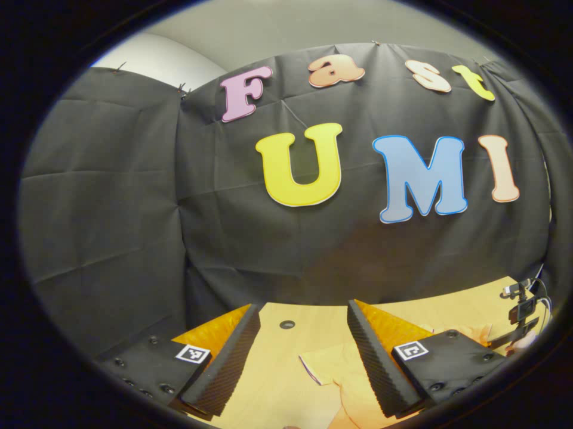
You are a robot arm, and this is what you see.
Comparing pixel (373, 133) and pixel (199, 112), the more distant object is pixel (199, 112).
The depth of pixel (188, 139) is 0.873 metres.
In camera coordinates, pixel (381, 149) has a depth of 0.591 metres.
The z-distance from the camera to pixel (218, 154) is 0.811 metres.
From the look of it, pixel (416, 230) is 0.568 metres from the camera.
The estimated depth of pixel (404, 123) from the camera is 0.551 metres.
The vector from pixel (218, 154) to pixel (416, 230) has a length of 0.903 metres.
